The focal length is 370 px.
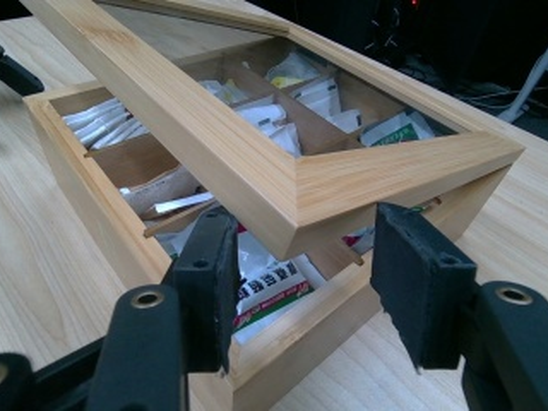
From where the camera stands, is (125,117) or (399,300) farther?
(125,117)

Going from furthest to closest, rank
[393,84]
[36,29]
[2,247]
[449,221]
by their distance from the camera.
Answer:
[36,29], [393,84], [2,247], [449,221]

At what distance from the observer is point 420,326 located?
75 mm

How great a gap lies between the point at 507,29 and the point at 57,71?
2.044 meters

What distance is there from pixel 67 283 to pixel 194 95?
156 mm

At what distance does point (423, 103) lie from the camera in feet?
0.908

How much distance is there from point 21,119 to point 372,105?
0.314 metres

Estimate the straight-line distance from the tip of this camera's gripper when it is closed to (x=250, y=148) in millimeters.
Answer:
30

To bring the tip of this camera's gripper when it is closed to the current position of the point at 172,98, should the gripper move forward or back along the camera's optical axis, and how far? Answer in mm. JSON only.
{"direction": "forward", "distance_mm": 27}

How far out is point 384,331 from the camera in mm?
230

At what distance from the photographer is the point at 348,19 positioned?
1.537 m

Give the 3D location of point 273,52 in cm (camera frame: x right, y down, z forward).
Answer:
(-0.1, -13.8, 33.4)

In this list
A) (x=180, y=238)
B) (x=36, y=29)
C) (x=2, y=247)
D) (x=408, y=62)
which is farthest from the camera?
(x=408, y=62)

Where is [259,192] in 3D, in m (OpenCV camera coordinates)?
(-0.004, -0.003, 0.094)

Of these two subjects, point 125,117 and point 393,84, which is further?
point 393,84

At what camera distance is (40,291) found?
0.737ft

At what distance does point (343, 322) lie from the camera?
0.604 feet

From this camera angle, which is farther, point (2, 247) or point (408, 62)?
point (408, 62)

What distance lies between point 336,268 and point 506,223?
0.207 meters

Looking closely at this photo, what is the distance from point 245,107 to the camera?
0.255 m

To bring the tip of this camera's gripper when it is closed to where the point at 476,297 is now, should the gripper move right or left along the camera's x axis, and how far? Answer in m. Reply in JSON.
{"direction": "right", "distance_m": 0.029}

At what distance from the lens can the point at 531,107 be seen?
1835mm

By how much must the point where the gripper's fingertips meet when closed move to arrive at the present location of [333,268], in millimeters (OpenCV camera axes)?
(21, 25, 76)

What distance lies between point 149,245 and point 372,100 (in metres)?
0.213

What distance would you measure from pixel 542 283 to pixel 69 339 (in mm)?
317

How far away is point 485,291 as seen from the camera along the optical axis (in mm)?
67

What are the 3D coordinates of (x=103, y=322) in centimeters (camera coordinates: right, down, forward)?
(-9.9, 6.8, 21.6)
